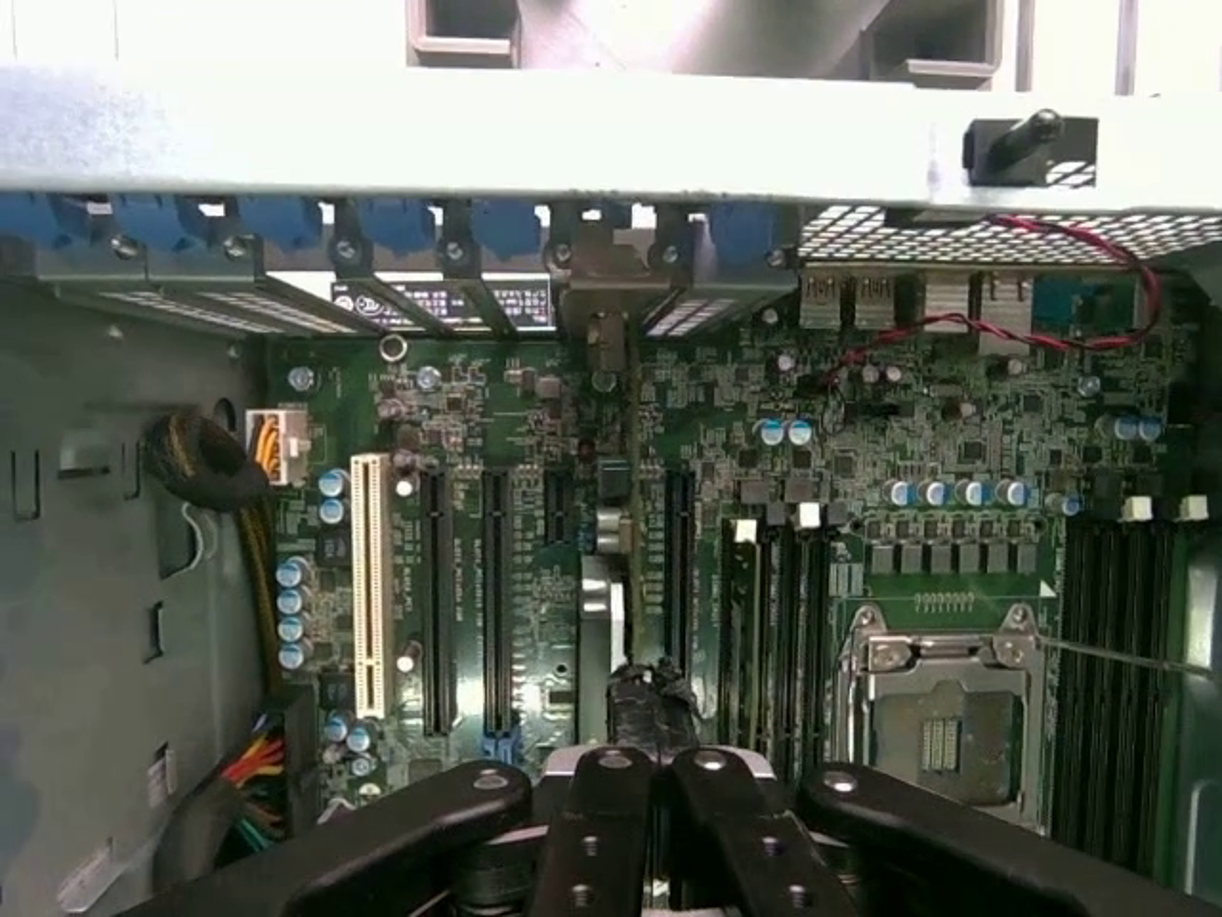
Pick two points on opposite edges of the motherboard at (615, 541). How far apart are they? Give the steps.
True span ≈ 31.3 cm
Endpoints: (276, 530), (1175, 561)
Span in pixels = sqrt((1175 - 276)^2 + (561 - 530)^2) = 900 px
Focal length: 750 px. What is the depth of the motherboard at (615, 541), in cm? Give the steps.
Distance from the camera = focal length * true span / span in pixels = 750 * 31.3 / 900 = 26.1 cm
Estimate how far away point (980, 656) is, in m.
0.27
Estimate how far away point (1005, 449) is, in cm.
26.2
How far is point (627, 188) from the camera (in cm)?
10.2
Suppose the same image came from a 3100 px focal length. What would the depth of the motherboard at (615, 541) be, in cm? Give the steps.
Distance from the camera = focal length * true span / span in pixels = 3100 * 31.3 / 900 = 107.8 cm
